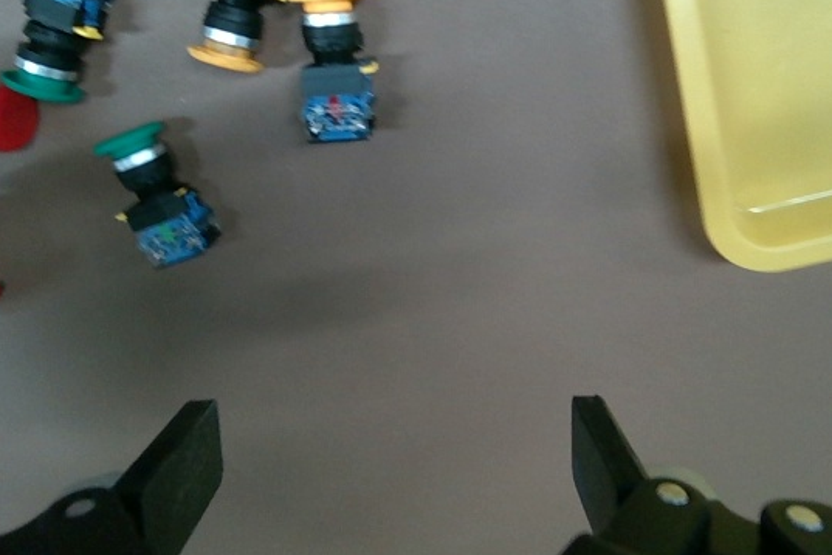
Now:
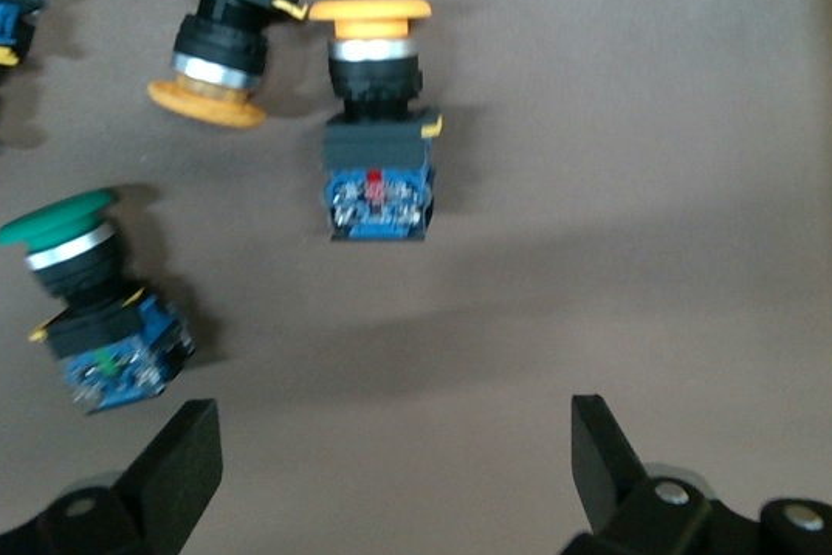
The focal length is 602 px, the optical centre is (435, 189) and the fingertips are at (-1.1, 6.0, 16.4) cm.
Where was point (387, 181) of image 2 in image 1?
[341, 103]
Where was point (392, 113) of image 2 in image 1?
[343, 59]
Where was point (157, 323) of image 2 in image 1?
[197, 210]
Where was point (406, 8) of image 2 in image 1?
out of view
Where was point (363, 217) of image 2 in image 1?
[328, 127]
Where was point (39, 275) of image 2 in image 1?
[120, 175]
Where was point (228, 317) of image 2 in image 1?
[244, 206]
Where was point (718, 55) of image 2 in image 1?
[554, 14]
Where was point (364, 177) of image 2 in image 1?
[327, 101]
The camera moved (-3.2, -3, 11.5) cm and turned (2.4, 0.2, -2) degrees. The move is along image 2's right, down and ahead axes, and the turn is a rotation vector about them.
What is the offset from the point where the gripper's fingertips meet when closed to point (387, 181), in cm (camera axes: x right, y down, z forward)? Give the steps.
In image 1: (341, 103)
Lens distortion: small
Corrected for the turn = (341, 103) rotated by (-2.4, -0.2, 2) degrees = (342, 125)
Disparity in y = 125 − 181 = -56 px
Pixels from centre = 125 − 189 = -64 px
Depth = (focal length × move down − pixels from centre × move ahead) ÷ disparity = (602 × (-3) − (-64) × 11.5) ÷ (-56) = (-1806 − (-736)) ÷ (-56) = -1070 ÷ (-56) = 19.1 cm
Right of the camera = (x − centre x) × depth ÷ focal length = (387 − 435) × 19.1 ÷ 602 = -1.5 cm
Down from the camera = (y − centre y) × depth ÷ focal length = (181 − 189) × 19.1 ÷ 602 = -0.3 cm
From the fingertips = (right, down, depth) − fingertips = (-1.5, -0.3, 19.1) − (-1.1, 6.0, 16.4) = (-0.4, -6.3, 2.7) cm
Is that point where the fingertips would close? no
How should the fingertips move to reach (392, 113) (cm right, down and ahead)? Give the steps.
In image 1: (343, 59)
Lens distortion: small
Corrected for the turn = (343, 59) rotated by (-2.4, -0.2, 2) degrees = (346, 82)
Disparity in x = 346 − 392 = -46 px
Pixels from centre = 346 − 435 = -89 px
Depth = (focal length × move right − pixels from centre × move ahead) ÷ disparity = (602 × (-3.2) − (-89) × 11.5) ÷ (-46) = (-1926.4 − (-1023.5)) ÷ (-46) = -902.9 ÷ (-46) = 19.6 cm
Right of the camera = (x − centre x) × depth ÷ focal length = (392 − 435) × 19.6 ÷ 602 = -1.4 cm
Down from the camera = (y − centre y) × depth ÷ focal length = (113 − 189) × 19.6 ÷ 602 = -2.5 cm
From the fingertips = (right, down, depth) − fingertips = (-1.4, -2.5, 19.6) − (-1.1, 6.0, 16.4) = (-0.3, -8.5, 3.2) cm
Is that point where the fingertips would close? no
